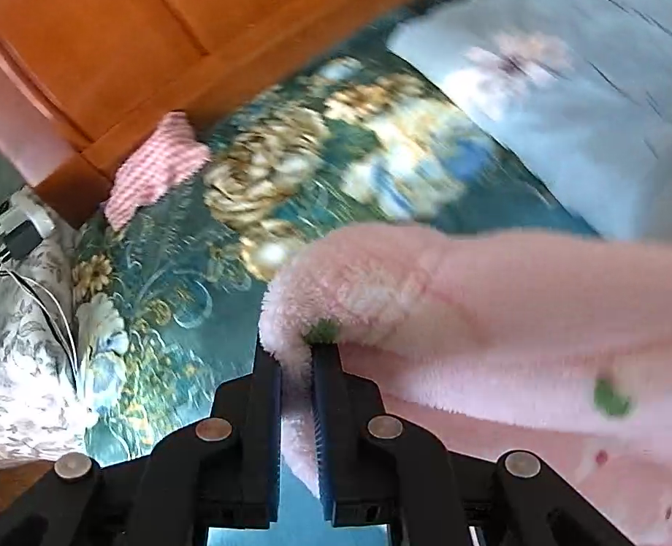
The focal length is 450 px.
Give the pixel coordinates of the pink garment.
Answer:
(546, 353)

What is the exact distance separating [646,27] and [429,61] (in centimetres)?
30.3

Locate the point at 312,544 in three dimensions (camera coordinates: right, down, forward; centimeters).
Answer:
(-1.4, 23.5, 33.8)

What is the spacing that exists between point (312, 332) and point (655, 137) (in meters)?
0.409

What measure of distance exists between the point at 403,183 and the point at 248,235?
0.698ft

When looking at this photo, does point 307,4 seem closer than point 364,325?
No

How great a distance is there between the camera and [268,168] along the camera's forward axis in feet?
2.123

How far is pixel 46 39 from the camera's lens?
1.813ft

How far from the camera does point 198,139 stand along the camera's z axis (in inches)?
30.69

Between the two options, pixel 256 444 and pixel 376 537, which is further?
pixel 376 537

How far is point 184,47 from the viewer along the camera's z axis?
0.671 metres

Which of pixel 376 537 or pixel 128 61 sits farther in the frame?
pixel 128 61

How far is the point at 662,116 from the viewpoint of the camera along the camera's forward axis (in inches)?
13.53

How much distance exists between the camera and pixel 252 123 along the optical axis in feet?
2.422

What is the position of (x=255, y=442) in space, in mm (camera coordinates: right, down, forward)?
(-14, 31, 78)

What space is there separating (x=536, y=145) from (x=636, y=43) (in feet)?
0.670

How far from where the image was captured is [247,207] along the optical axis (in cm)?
62.0

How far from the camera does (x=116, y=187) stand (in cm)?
73.6
